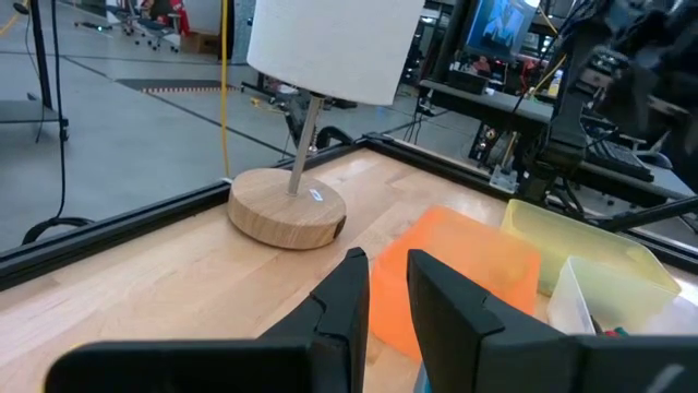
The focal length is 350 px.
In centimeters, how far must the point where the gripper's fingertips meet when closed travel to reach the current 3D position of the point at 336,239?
32.7

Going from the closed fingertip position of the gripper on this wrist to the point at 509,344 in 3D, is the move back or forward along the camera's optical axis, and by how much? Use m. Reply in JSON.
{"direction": "back", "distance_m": 0.058}

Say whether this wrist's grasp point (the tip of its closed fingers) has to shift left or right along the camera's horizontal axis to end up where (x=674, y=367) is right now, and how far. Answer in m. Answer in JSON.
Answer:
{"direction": "right", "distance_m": 0.022}

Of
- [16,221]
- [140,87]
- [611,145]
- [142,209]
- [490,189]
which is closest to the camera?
[142,209]

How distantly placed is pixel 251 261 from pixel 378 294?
14.0 cm

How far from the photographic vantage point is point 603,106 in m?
0.40

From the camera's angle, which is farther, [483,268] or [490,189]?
[490,189]

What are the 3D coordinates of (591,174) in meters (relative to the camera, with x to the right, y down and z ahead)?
(0.679, -0.074, 0.991)

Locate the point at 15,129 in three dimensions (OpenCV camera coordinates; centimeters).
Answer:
(-204.1, -43.0, 212.3)

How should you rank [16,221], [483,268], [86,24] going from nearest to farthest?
[483,268] < [16,221] < [86,24]

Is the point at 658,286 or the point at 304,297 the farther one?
the point at 658,286

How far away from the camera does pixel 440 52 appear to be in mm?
1127

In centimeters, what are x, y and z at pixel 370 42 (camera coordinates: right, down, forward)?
(1.6, -13.7, 30.4)

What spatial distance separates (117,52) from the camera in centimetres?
419.6

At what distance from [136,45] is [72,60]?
4.252 feet

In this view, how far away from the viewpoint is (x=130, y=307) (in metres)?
0.28

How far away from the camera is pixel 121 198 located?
1.77 m

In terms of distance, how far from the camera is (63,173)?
1723 mm

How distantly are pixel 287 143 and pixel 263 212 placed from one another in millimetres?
2988

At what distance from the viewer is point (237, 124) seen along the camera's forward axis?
3.41m

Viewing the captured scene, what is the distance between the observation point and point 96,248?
318mm

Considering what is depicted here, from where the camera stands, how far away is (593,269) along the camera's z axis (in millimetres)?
388

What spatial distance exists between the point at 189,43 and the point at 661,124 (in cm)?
562.1

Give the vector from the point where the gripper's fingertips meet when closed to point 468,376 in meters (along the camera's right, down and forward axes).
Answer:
(0.011, 0.013, -0.046)

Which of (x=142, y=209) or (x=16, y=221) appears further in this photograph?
(x=16, y=221)

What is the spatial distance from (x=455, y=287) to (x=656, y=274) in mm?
472

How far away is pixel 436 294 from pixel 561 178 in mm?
756
